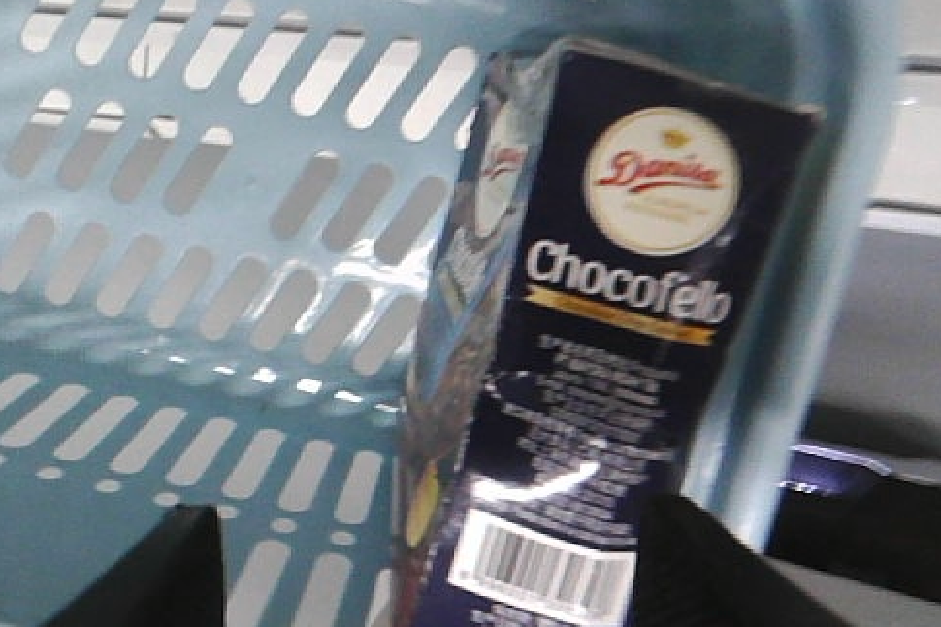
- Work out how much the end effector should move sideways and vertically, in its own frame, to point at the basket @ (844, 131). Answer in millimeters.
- To line the gripper up with the basket @ (844, 131) in its own frame, it should move 71 mm right and 44 mm up.
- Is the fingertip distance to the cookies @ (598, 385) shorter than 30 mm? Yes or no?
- No
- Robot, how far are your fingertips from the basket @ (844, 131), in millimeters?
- From the fingertips, the distance to the basket @ (844, 131) comes to 103 mm.
